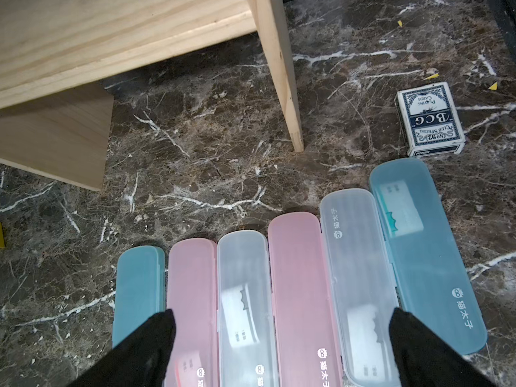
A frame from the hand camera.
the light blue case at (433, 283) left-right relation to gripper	right
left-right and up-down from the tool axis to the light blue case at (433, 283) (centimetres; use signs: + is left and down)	(-17.9, 11.7)
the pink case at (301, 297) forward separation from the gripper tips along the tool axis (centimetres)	14.1
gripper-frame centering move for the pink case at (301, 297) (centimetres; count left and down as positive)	(-2.7, 15.5)
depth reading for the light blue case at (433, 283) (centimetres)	26.1
